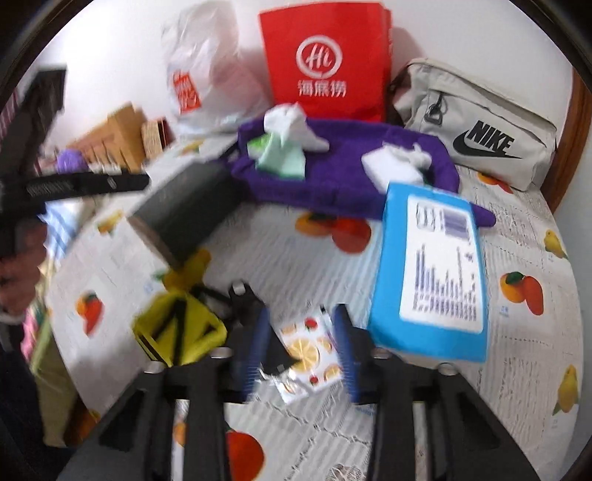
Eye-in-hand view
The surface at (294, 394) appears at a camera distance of 14.8 centimeters.
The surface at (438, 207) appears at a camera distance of 17.1 centimeters.
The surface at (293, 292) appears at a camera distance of 20.4 centimeters.
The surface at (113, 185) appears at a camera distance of 12.4 centimeters.
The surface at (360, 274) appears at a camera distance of 20.9 centimeters.
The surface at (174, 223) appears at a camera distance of 20.1 centimeters.
